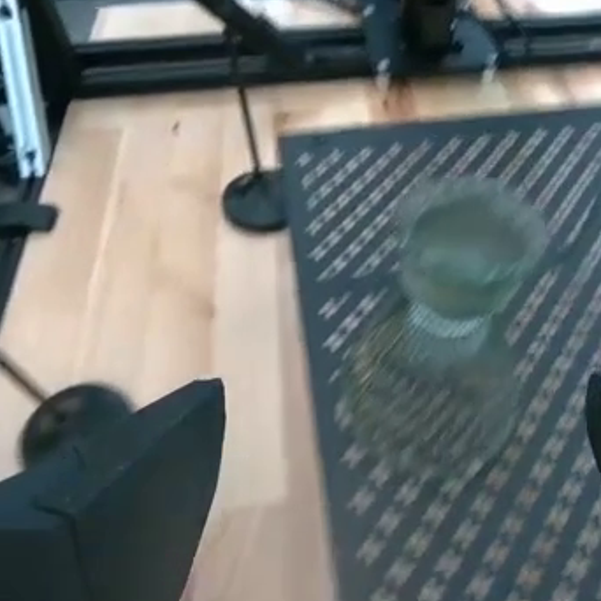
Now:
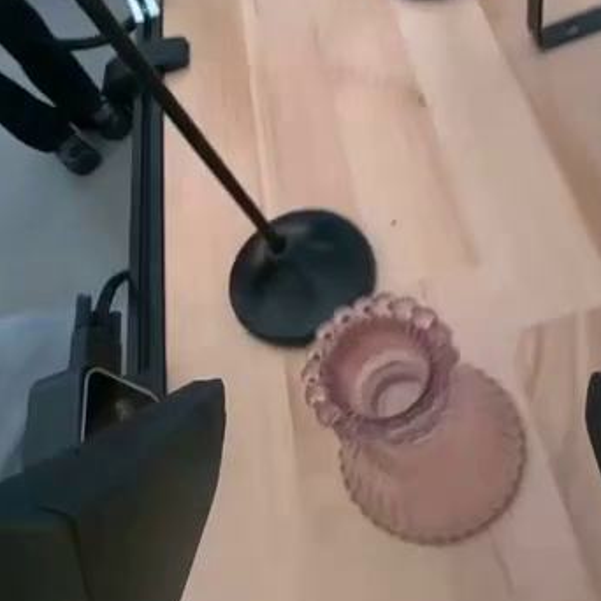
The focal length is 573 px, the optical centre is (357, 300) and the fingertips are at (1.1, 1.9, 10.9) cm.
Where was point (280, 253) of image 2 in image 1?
[60, 423]
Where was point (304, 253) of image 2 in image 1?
[78, 426]
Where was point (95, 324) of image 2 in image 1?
out of view
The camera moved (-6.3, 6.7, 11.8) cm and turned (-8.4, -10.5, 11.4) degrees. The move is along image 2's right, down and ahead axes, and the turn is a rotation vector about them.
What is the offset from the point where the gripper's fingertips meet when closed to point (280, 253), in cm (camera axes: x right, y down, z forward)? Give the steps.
Same point in image 1: (60, 423)
Lens distortion: small
Without the rotation = (60, 423) rotated by (8.4, 10.5, -11.4) degrees = (207, 373)
Parallax in y = 373 − 253 = 120 px
Pixels from centre = 373 − 300 = 73 px
Depth = (focal length × move down − pixels from centre × move ahead) / parallax = (573 × 6.7 − 73 × 11.8) / 120 = (3839.1 − 861.4) / 120 = 2977.7 / 120 = 24.8 cm
Right of the camera = (x − centre x) × depth / focal length = (280 − 357) × 24.8 / 573 = -3.3 cm
Down from the camera = (y − centre y) × depth / focal length = (253 − 300) × 24.8 / 573 = -2.0 cm
Offset = (right, down, depth) − fingertips = (-3.3, -2.0, 24.8) − (1.1, 1.9, 10.9) = (-4.4, -3.9, 13.9) cm
Between the fingers? no
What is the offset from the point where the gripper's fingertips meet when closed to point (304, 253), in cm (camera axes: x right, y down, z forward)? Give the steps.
Same point in image 1: (78, 426)
Lens distortion: small
Without the rotation = (78, 426) rotated by (8.4, 10.5, -11.4) degrees = (222, 373)
Parallax in y = 373 − 253 = 120 px
Pixels from centre = 373 − 300 = 73 px
Depth = (focal length × move down − pixels from centre × move ahead) / parallax = (573 × 6.7 − 73 × 11.8) / 120 = (3839.1 − 861.4) / 120 = 2977.7 / 120 = 24.8 cm
Right of the camera = (x − centre x) × depth / focal length = (304 − 357) × 24.8 / 573 = -2.3 cm
Down from the camera = (y − centre y) × depth / focal length = (253 − 300) × 24.8 / 573 = -2.0 cm
Offset = (right, down, depth) − fingertips = (-2.3, -2.0, 24.8) − (1.1, 1.9, 10.9) = (-3.4, -3.9, 13.9) cm
Between the fingers? no
